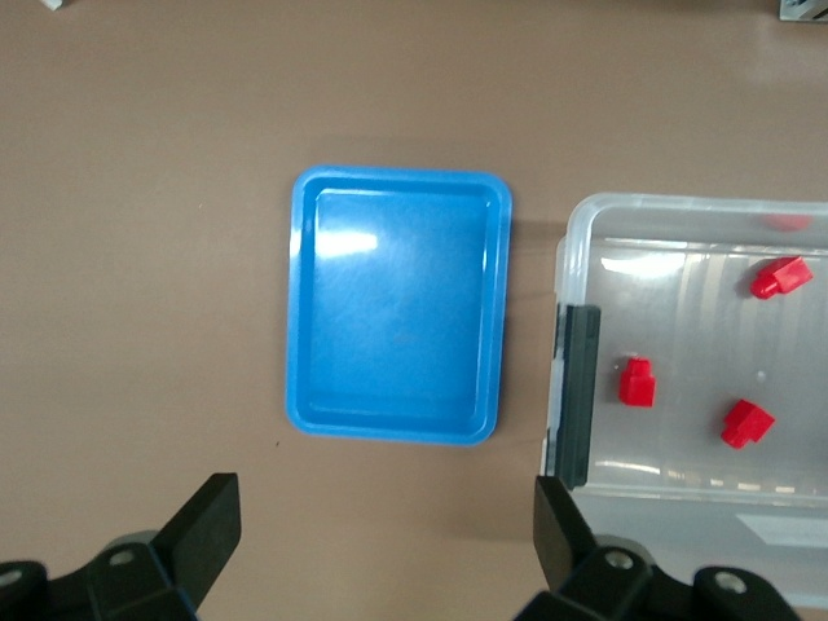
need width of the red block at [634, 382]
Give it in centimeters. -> Looks like 4 cm.
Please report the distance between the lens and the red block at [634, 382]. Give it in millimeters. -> It's roughly 601 mm from the lens.
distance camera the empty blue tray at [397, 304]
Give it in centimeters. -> Its depth is about 64 cm.
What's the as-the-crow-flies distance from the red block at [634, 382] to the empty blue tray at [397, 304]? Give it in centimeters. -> Roughly 30 cm.
